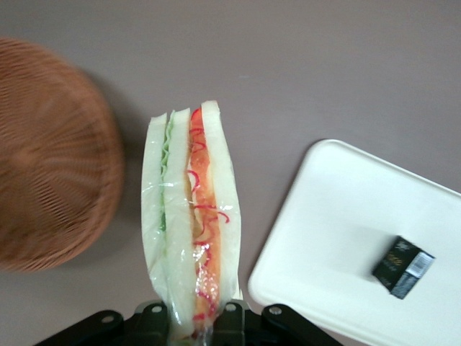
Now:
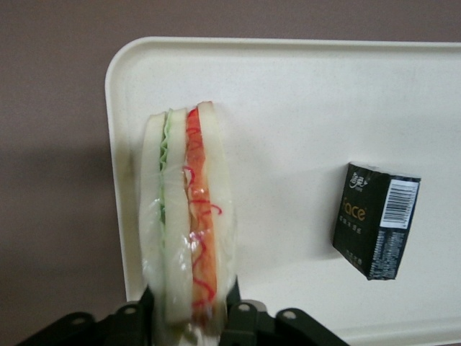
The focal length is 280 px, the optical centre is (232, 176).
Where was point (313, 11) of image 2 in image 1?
[414, 157]
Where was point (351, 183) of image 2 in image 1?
[397, 245]
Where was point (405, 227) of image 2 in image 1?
[418, 277]
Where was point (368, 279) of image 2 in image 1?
[389, 293]
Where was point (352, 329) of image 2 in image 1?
[360, 325]
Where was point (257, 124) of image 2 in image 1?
[363, 196]
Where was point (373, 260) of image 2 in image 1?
[396, 285]
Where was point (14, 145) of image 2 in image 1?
[250, 157]
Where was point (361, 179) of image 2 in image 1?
[405, 245]
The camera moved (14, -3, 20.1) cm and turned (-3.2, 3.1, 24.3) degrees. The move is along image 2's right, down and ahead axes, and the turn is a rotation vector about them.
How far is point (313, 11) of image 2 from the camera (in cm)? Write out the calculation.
Match in image 1: (414, 157)
Lens distortion: small
Corrected for the turn = (414, 157) rotated by (3.2, -3.1, -24.3) degrees = (369, 74)
Disparity in y = 74 - 11 = 63 px
Pixels from centre = 74 - 176 = -102 px
Depth = (focal length · move down - pixels from centre · move ahead) / disparity = (280 · (-3) - (-102) · 20.1) / 63 = (-840 - (-2050.2)) / 63 = 1210.2 / 63 = 19.2 cm
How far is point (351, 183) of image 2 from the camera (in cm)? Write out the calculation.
Match in image 1: (397, 245)
Lens distortion: small
Corrected for the turn = (397, 245) rotated by (3.2, -3.1, -24.3) degrees = (387, 159)
Disparity in x = 387 - 351 = 36 px
Pixels from centre = 387 - 232 = 155 px
Depth = (focal length · move right - pixels from centre · move ahead) / disparity = (280 · 14 - 155 · 20.1) / 36 = (3920 - 3115.5) / 36 = 804.5 / 36 = 22.3 cm
